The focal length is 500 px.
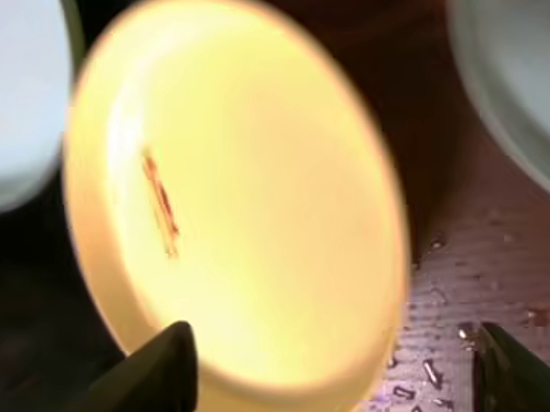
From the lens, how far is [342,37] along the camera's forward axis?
209 mm

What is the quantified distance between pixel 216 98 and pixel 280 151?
0.127 ft

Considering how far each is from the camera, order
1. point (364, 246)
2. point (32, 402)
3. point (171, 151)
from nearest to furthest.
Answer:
point (364, 246)
point (171, 151)
point (32, 402)

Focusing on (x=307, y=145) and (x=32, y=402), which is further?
(x=32, y=402)

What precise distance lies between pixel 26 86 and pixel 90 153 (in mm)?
63

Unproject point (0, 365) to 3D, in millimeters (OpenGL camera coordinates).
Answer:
(-176, -103, -346)

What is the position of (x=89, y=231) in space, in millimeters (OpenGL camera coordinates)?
(-94, -13, -267)

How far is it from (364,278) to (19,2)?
222 millimetres

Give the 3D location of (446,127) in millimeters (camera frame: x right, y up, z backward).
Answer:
(71, 33, -197)

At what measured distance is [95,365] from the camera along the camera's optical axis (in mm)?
308

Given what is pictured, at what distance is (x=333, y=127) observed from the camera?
0.637ft

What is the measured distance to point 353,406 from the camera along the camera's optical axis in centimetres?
18.9

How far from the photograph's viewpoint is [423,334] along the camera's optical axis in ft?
0.72

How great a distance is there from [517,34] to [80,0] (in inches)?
8.38

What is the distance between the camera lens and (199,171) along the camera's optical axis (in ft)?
0.78

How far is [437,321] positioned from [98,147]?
0.18m

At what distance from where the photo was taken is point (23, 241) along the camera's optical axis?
1.034 feet

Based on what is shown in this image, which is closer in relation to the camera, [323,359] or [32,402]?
[323,359]

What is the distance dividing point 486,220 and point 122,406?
0.547 ft

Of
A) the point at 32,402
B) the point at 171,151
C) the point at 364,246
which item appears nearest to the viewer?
the point at 364,246

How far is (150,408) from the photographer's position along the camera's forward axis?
8.1cm

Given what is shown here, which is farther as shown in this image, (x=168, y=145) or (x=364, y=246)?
(x=168, y=145)

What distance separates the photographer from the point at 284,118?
205 mm
